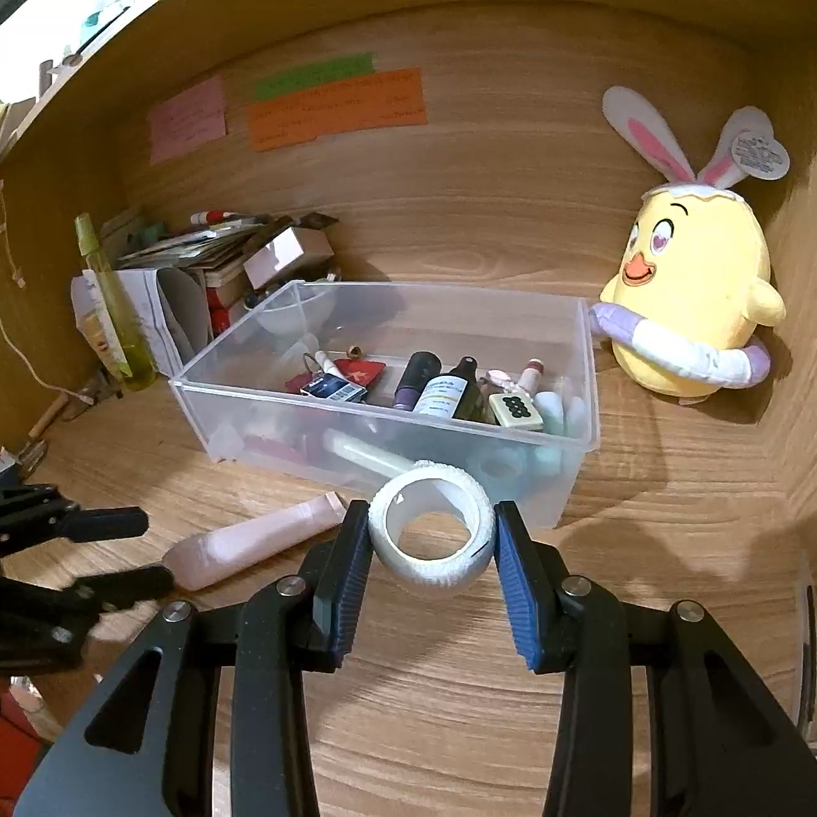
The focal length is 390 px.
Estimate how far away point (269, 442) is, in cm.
23.3
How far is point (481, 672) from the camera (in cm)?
15.0
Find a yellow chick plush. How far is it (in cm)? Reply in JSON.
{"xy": [692, 290], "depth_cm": 20.7}
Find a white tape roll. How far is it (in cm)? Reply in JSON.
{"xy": [420, 492], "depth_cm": 12.2}
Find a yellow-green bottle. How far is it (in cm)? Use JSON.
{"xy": [113, 305], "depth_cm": 30.0}
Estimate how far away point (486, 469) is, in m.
0.188
